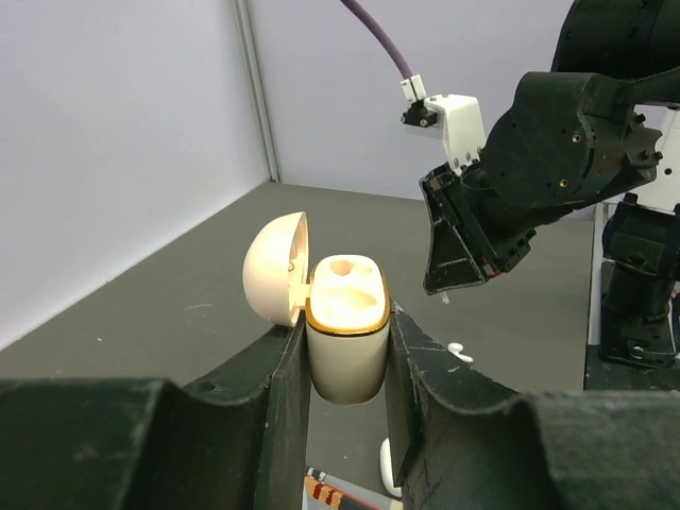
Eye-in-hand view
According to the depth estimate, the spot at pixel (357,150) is 93.1 cm from the camera.
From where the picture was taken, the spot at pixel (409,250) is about 69.2 cm away.
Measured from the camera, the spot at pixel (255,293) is 10.7 cm away.
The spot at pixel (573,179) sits 20.5 cm from the camera.
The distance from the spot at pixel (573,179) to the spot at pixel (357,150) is 75.7 cm.
